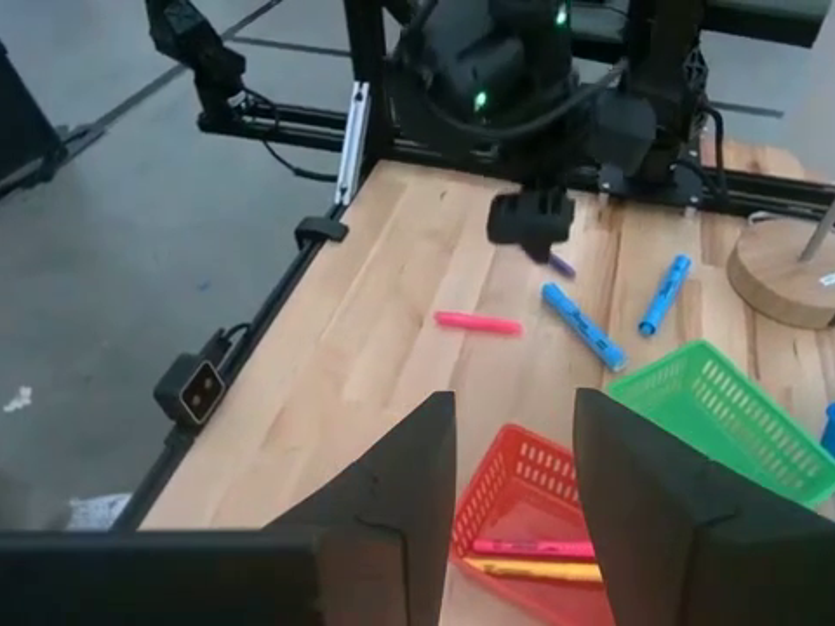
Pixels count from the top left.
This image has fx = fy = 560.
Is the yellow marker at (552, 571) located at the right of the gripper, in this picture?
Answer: Yes.
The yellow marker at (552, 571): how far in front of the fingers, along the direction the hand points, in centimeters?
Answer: 21.6 centimeters.
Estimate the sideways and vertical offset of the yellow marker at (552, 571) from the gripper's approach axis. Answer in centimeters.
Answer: Right: 5.2 centimeters, then down: 25.7 centimeters.
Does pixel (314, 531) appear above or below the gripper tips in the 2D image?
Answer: Below.
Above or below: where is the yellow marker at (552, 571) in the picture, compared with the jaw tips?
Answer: Below.
